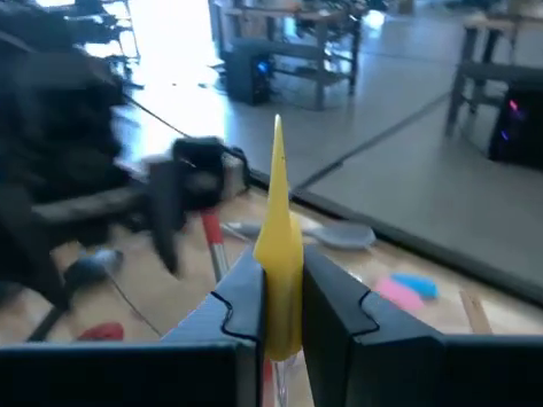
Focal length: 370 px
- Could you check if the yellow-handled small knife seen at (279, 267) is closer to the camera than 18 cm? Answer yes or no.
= Yes.
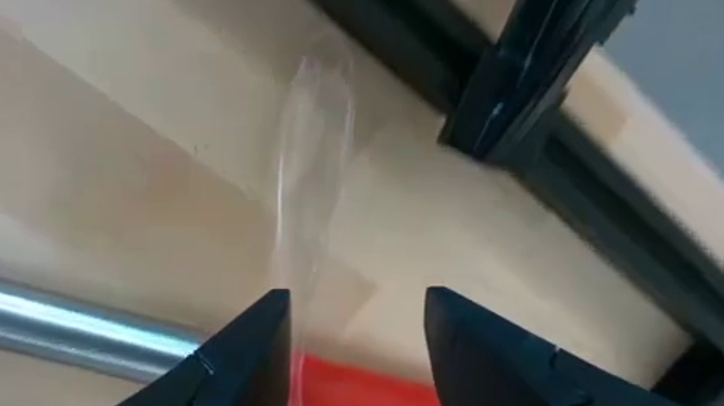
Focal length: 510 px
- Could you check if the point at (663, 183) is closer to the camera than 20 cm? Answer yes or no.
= Yes.
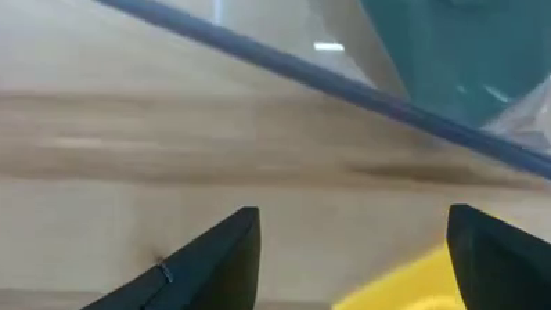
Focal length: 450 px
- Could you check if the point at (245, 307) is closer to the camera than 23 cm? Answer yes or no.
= Yes.
